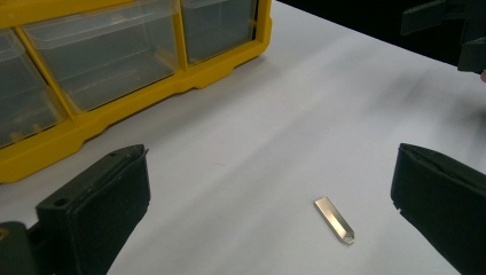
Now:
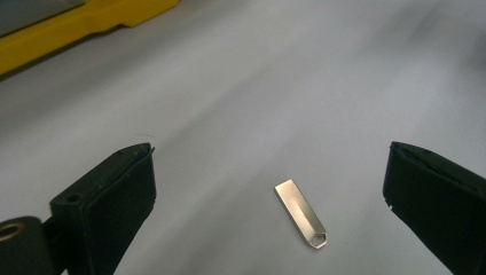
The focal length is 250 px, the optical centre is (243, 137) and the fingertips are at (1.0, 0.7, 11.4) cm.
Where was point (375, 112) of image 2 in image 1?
[382, 153]
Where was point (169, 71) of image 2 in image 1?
[230, 120]
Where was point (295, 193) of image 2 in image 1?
[329, 206]
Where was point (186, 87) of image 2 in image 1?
[243, 132]
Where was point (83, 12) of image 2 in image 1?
[173, 79]
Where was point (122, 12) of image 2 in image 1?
[196, 79]
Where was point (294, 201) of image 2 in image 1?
[329, 211]
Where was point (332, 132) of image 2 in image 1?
[352, 166]
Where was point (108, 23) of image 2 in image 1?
[187, 87]
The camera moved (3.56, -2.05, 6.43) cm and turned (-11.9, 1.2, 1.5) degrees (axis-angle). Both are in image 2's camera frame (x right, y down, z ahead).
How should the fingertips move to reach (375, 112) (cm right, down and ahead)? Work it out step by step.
Match in image 1: (382, 153)
Lens distortion: small
Without the rotation = (382, 153) rotated by (11.9, -1.2, -1.5) degrees = (376, 97)
Parallax in y = 97 - 112 = -15 px
Pixels from centre = 97 - 137 = -40 px
Depth = (focal length * move down - pixels from centre * move ahead) / parallax = (250 * (-2.05) - (-40) * 6.43) / (-15) = (-512.5 - (-257.2)) / (-15) = -255.3 / (-15) = 17.0 cm
Right of the camera = (x - centre x) * depth / focal length = (375 - 243) * 17.0 / 250 = 9.0 cm
Down from the camera = (y - centre y) * depth / focal length = (112 - 137) * 17.0 / 250 = -1.7 cm
Offset = (right, down, depth) - fingertips = (9.0, -1.7, 17.0) - (1.0, 0.7, 11.4) = (8.0, -2.4, 5.6) cm
Between the fingers? no
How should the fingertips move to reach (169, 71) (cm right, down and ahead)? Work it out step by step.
Match in image 1: (230, 120)
Lens distortion: small
Without the rotation = (230, 120) rotated by (11.9, -1.2, -1.5) degrees = (223, 67)
Parallax in x = 223 - 169 = 54 px
Pixels from centre = 223 - 243 = -20 px
Depth = (focal length * move right - pixels from centre * move ahead) / parallax = (250 * 3.56 - (-20) * 6.43) / 54 = (890 - (-128.6)) / 54 = 1018.6 / 54 = 18.9 cm
Right of the camera = (x - centre x) * depth / focal length = (169 - 243) * 18.9 / 250 = -5.6 cm
Down from the camera = (y - centre y) * depth / focal length = (71 - 137) * 18.9 / 250 = -5.0 cm
Offset = (right, down, depth) - fingertips = (-5.6, -5.0, 18.9) - (1.0, 0.7, 11.4) = (-6.6, -5.7, 7.5) cm
Between the fingers? no
